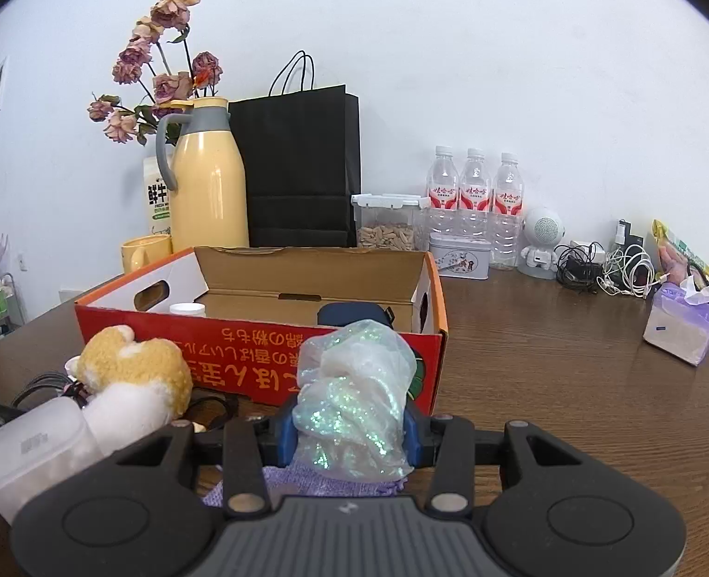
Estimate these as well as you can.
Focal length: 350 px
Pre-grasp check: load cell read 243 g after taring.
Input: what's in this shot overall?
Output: A dark gripper is in front of a shiny crinkled plastic bag on a brown table, with an open cardboard box, a plush toy, a jug, bottles and other clutter behind it.
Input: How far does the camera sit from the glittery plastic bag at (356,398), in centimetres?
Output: 11.5
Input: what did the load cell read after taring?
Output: It read 243 g.
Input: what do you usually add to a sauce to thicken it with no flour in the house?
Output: Cornstarch mixed with cold water
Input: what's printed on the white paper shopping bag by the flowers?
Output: The shopping bag is black, not white, and I don't see any print on it.
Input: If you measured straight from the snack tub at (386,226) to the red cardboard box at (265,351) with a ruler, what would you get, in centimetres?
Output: 39.3
